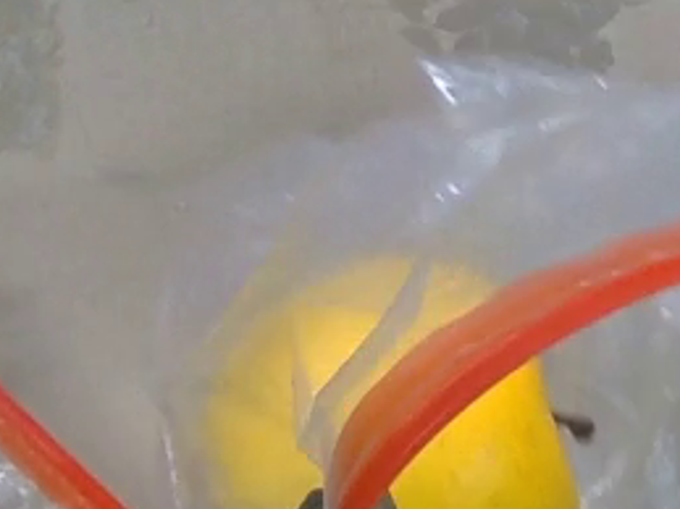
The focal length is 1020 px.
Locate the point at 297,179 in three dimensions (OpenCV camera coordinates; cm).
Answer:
(-1.5, -2.6, 37.1)

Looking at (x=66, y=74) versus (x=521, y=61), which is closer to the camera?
(x=66, y=74)

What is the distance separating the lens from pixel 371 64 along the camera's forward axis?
0.40 m

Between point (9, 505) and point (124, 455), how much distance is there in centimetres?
3.9

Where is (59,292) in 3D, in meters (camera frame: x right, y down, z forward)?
(-0.093, 0.013, 0.344)

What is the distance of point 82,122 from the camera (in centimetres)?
37.0

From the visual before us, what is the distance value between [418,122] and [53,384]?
16.2cm

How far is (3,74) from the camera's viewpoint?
14.65 inches

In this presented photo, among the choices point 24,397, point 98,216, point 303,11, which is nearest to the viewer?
point 24,397

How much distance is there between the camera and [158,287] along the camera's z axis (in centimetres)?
35.0

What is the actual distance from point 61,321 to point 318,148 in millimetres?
111

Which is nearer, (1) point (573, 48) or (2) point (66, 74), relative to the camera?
(2) point (66, 74)

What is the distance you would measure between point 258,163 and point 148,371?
0.09 meters

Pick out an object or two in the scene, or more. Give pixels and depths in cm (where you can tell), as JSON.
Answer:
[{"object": "orange-red zipper", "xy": [655, 261]}, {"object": "yellow fruit", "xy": [487, 502], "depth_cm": 17.6}]

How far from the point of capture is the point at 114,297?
13.63 inches

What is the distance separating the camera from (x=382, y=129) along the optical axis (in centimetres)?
38.7

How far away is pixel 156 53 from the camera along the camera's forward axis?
1.264 feet

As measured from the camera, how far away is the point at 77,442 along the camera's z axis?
12.84 inches
